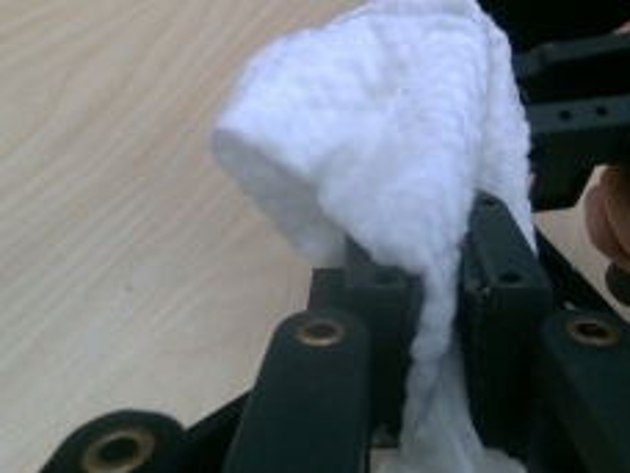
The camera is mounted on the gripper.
depth check: the crumpled white wipe @ (388, 142) vs point (581, 147), which is farther

point (581, 147)

Point (9, 424) vs point (280, 134), which is nearer the lens?

point (280, 134)

Can you tell how far point (255, 289) is from the camera? [cm] A rough figure will do. Digits only.

25

Range to point (540, 294)? [cm] A rough figure will do. Digits only.

7

Which of these is closer to the viewer: point (316, 114) or point (310, 341)?

point (310, 341)

